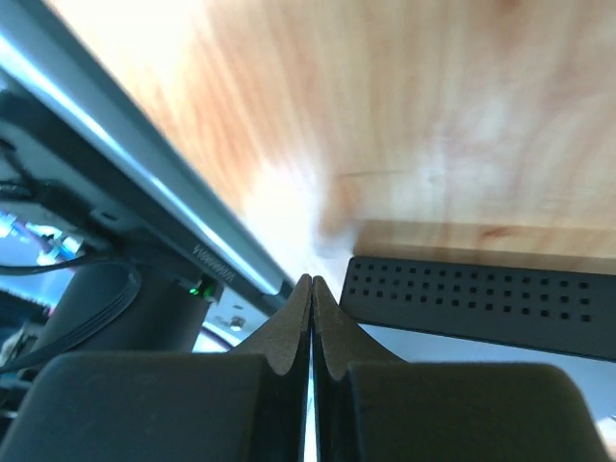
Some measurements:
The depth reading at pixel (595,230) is four inches.
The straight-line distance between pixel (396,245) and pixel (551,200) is two inches.
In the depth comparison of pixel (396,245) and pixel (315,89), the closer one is pixel (315,89).
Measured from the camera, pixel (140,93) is four inches away.
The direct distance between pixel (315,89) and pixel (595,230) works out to three inches.
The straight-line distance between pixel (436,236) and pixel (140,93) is four inches.
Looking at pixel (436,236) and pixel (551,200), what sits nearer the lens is pixel (551,200).
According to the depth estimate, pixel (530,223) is four inches from the camera.
